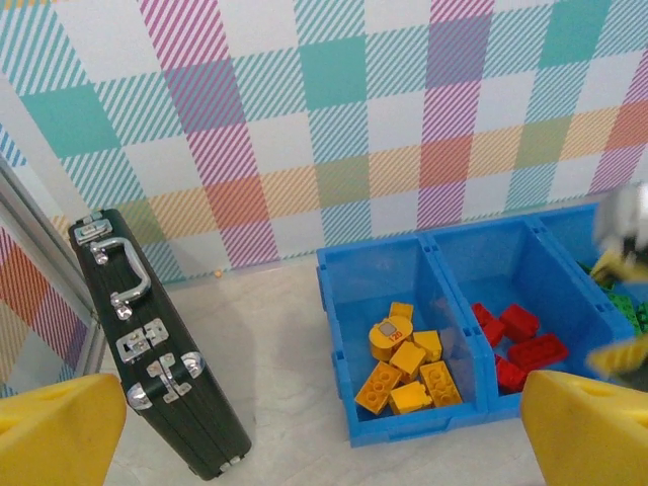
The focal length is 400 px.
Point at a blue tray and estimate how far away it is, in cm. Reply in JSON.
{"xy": [496, 263], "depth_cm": 60.3}
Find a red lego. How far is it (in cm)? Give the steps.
Position in the image: (532, 354)
Edge pixels: (511, 362), (563, 344)
Apparent size = √((563 − 511)² + (362 − 344)²) = 55 px
True size ≈ 7.0 cm
Depth = focal length × true size / apparent size = 400 × 7.0 / 55 = 50.9 cm
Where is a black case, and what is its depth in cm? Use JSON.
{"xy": [169, 385], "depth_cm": 31.9}
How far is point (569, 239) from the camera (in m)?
0.588
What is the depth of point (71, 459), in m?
0.075
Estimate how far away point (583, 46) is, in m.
0.578
